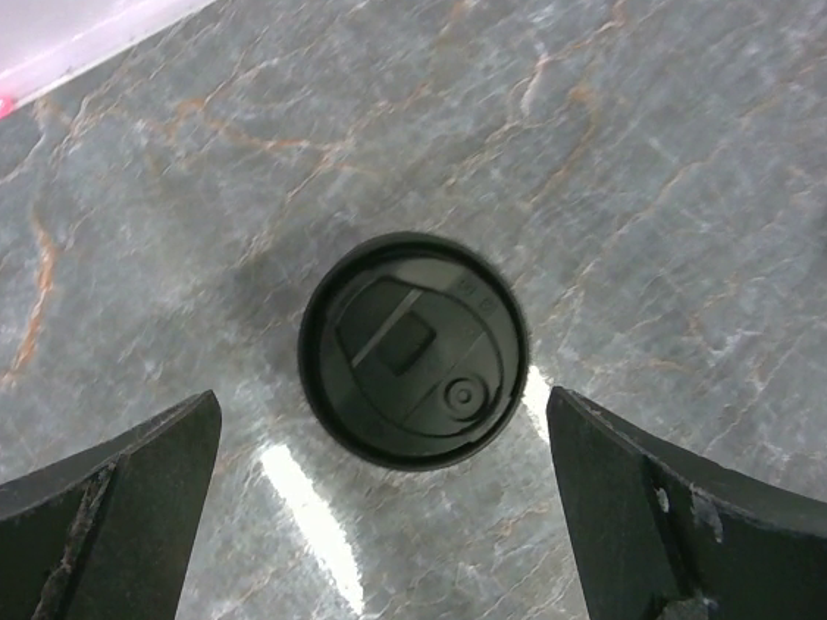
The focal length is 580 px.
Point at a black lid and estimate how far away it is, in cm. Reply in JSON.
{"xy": [414, 334], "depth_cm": 20.3}
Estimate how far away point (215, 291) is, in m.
0.301
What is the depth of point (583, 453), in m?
0.122
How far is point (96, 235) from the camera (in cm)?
29.5
